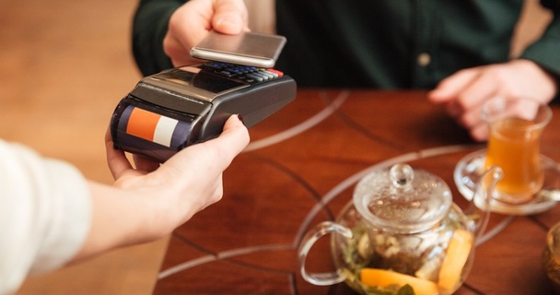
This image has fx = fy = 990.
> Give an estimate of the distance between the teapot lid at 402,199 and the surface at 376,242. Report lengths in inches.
1.6
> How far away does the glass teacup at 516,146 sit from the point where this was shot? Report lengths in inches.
36.5
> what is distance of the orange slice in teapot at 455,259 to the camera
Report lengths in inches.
31.8
